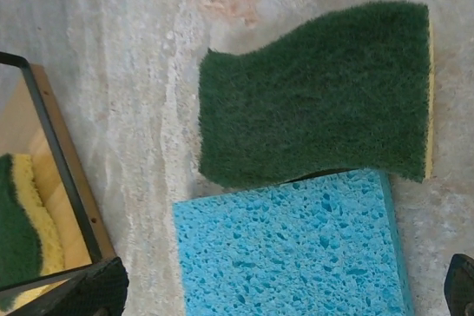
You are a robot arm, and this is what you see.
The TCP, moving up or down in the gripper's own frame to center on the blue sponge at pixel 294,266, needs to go 4.3cm down.
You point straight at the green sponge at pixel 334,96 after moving 2.0cm to the right and 3.1cm up.
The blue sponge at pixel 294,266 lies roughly 6.3cm from the fingertips.
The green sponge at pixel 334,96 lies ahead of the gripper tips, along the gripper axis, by 6.4cm.
